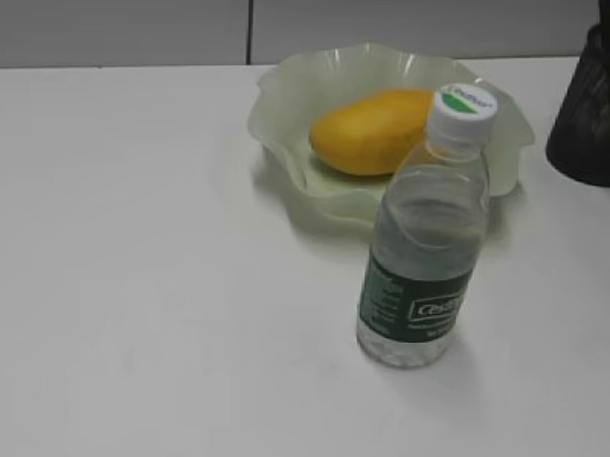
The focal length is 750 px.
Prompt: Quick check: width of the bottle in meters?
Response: ~0.054 meters

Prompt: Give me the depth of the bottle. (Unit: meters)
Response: ~0.371 meters

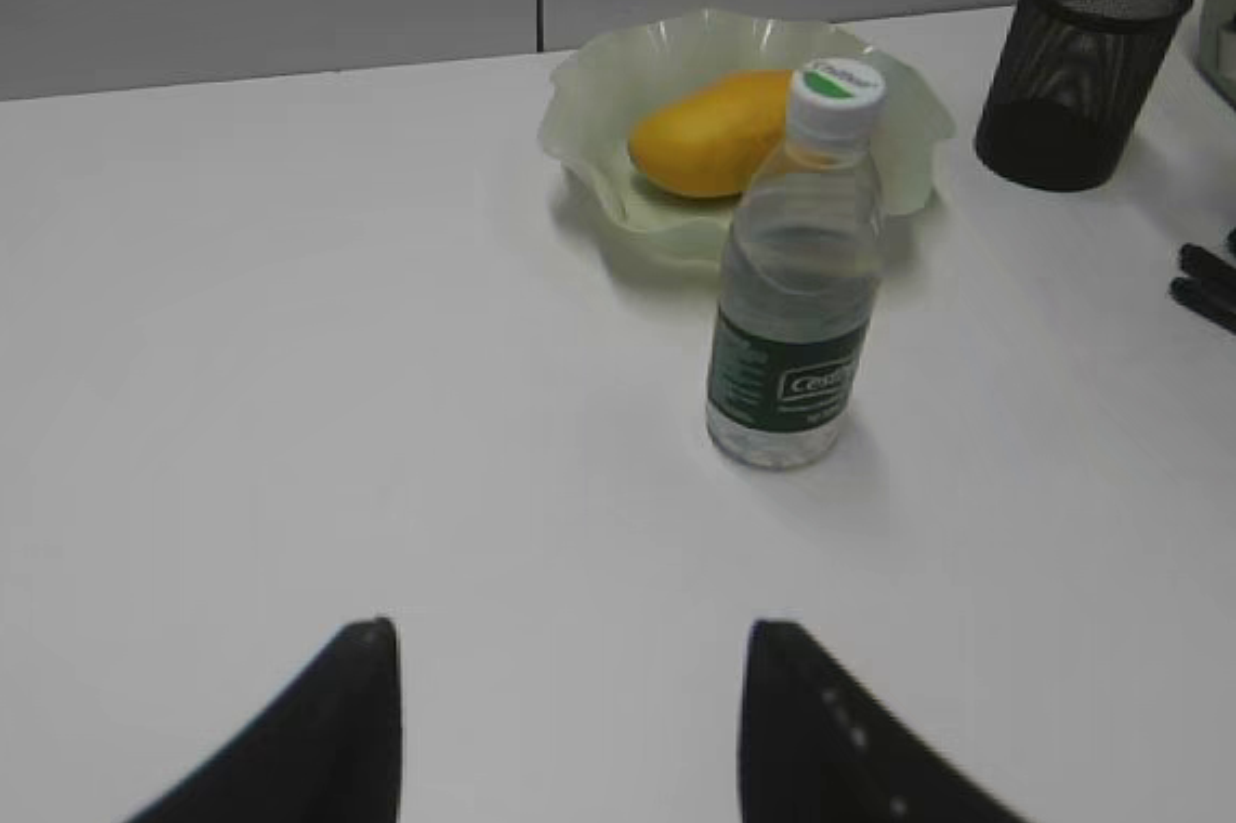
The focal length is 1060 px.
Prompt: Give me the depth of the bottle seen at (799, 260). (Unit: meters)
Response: ~0.369 meters

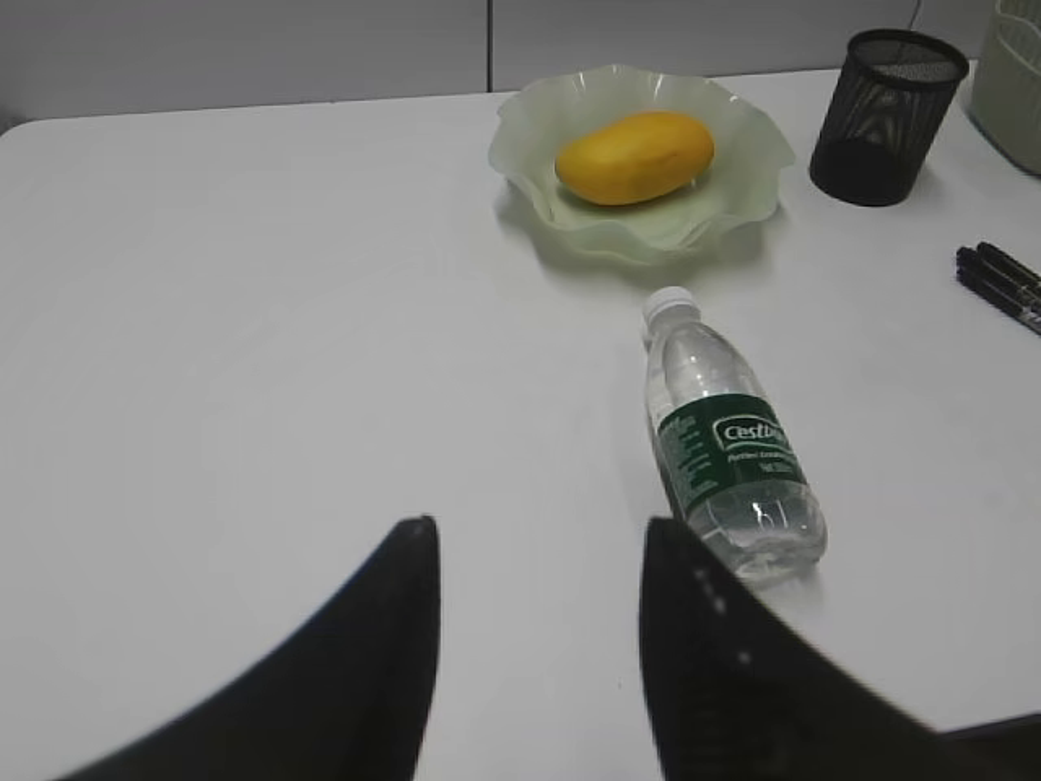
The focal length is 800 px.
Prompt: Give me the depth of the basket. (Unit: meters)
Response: ~0.618 meters

